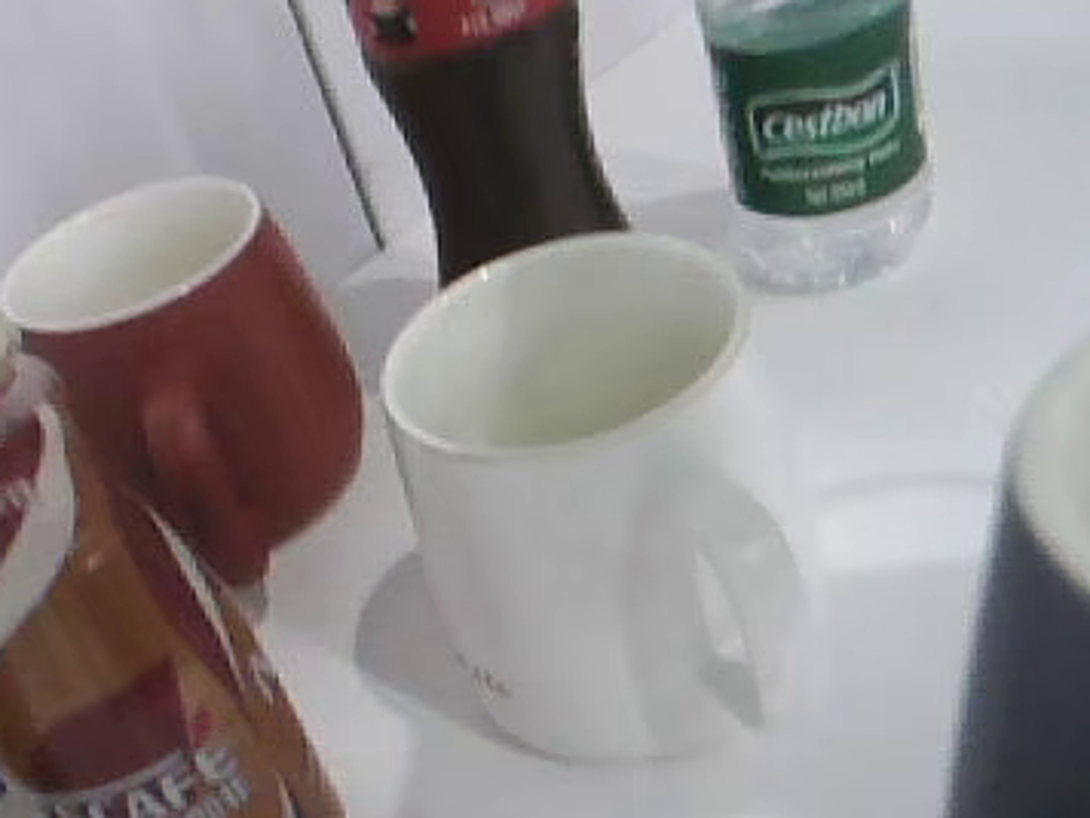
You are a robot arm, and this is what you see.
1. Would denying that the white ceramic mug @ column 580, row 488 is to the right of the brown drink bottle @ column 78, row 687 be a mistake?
Yes
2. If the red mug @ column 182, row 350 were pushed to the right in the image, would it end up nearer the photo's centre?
Yes
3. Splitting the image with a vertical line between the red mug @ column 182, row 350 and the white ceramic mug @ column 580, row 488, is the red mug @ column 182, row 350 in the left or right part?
Left
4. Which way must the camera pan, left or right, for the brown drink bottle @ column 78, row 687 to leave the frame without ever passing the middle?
Right
